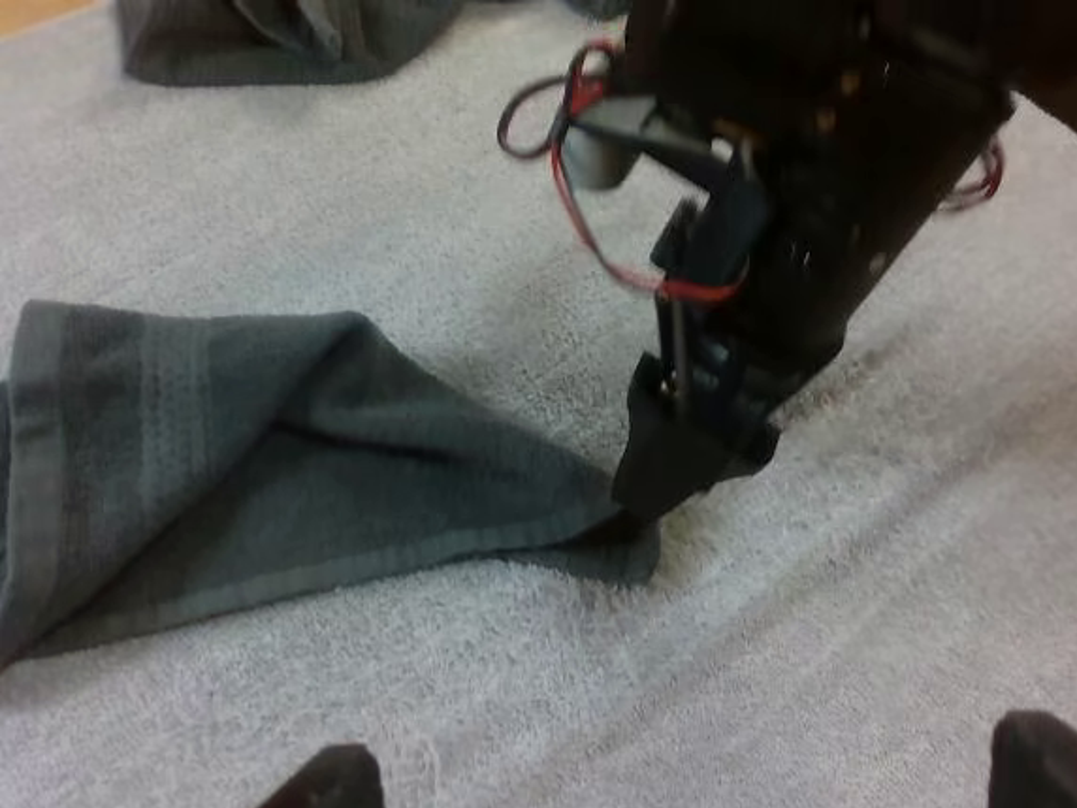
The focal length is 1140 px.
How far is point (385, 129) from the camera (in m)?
0.555
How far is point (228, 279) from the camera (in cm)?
49.3
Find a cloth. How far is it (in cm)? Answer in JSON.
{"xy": [177, 42], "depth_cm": 56.3}
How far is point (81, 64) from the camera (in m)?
0.549
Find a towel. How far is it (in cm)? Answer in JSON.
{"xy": [202, 469], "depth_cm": 41.9}
